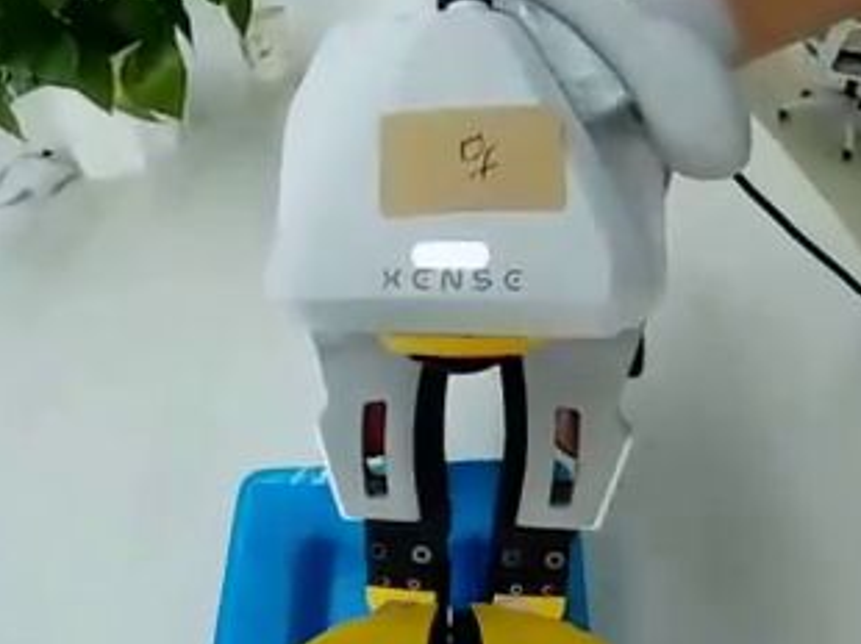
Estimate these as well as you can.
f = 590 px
Input: Toward the tan sticker in the image: is the leafy green potted plant moved up or down?
Output: down
Input: relative to the tan sticker, is the leafy green potted plant left or right in the picture?
Output: left
Input: To reach the leafy green potted plant, which is stationary, would the tan sticker move closer to the camera or farther from the camera?
Output: farther
